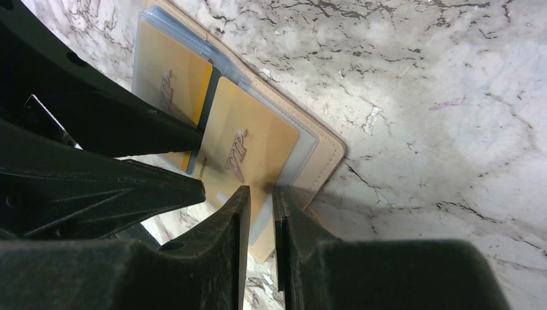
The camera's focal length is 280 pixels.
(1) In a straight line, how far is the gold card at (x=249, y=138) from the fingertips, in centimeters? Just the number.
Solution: 3
